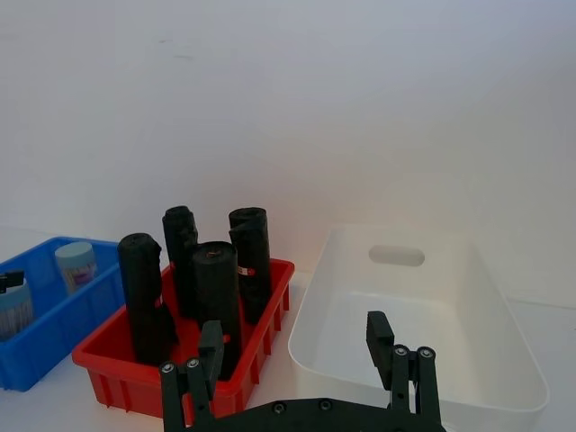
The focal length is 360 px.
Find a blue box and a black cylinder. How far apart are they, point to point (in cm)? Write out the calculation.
Blue box: pixel (65, 319), depth ~ 42.7 cm
Black cylinder: pixel (153, 328), depth ~ 39.3 cm
Offset in the image plane ~ 12.1 cm
Depth offset = 42.7 - 39.3 = 3.4 cm
Total distance = sqrt(offset in the image plane**2 + depth offset**2) = sqrt(12.1**2 + 3.4**2) = 12.6 cm
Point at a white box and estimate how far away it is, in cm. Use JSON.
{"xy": [438, 297], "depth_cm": 51.3}
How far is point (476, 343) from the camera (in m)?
0.401
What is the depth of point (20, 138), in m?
0.687
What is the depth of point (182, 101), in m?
0.567
